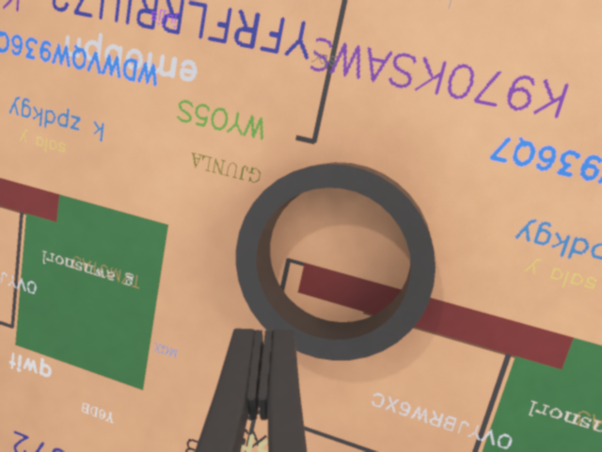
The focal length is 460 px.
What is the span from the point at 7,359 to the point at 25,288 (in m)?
0.055

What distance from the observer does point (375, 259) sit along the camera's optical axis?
0.796ft

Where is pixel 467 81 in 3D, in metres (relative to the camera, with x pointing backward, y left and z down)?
(-0.218, -0.079, -0.068)

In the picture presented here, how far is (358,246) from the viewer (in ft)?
0.799

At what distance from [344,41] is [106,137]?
5.72 inches

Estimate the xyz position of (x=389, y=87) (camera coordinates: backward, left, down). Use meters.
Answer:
(-0.226, -0.044, -0.068)

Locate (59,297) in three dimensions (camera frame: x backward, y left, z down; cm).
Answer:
(-29.3, 15.4, 4.5)

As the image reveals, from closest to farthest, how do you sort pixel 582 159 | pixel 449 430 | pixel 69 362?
1. pixel 582 159
2. pixel 449 430
3. pixel 69 362

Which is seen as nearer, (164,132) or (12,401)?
(164,132)

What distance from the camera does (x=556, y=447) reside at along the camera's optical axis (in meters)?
0.238

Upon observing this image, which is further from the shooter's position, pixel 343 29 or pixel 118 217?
pixel 118 217

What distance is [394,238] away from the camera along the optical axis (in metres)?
0.239

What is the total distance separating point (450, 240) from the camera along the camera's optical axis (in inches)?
9.15

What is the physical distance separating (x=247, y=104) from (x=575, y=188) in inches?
6.53

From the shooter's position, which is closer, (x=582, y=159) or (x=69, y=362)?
(x=582, y=159)

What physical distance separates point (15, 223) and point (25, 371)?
10.1 centimetres

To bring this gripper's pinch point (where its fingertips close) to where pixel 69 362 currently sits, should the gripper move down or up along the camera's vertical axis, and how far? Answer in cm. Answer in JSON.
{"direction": "down", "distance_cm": 5.6}

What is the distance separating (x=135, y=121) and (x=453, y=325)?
0.677 ft

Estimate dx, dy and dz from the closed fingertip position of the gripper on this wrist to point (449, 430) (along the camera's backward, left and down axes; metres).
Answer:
(-0.116, -0.091, 0.078)

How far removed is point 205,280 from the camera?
268 millimetres

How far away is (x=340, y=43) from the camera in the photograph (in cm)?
22.8

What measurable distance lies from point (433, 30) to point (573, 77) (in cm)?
6.6

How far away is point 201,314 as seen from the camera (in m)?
0.272

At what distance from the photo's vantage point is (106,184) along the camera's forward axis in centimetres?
27.2

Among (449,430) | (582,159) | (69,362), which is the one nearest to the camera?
(582,159)

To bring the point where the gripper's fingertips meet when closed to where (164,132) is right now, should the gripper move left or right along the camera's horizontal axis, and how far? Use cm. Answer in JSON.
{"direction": "left", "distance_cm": 6.6}

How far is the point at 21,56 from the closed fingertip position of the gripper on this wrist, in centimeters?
24.5
